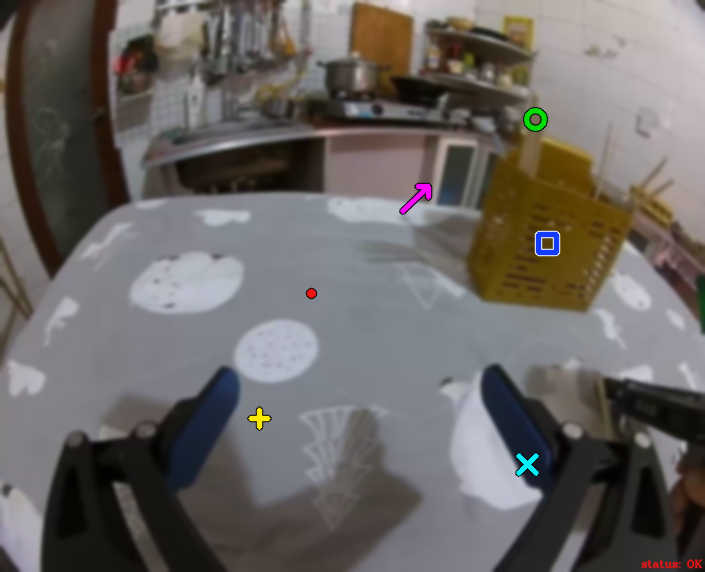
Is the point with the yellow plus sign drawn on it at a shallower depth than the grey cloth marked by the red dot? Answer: yes
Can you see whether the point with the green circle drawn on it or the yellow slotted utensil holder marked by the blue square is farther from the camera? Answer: the yellow slotted utensil holder marked by the blue square
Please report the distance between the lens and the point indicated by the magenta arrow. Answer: 135.3 centimetres
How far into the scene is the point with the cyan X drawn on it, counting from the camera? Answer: 6.3 centimetres
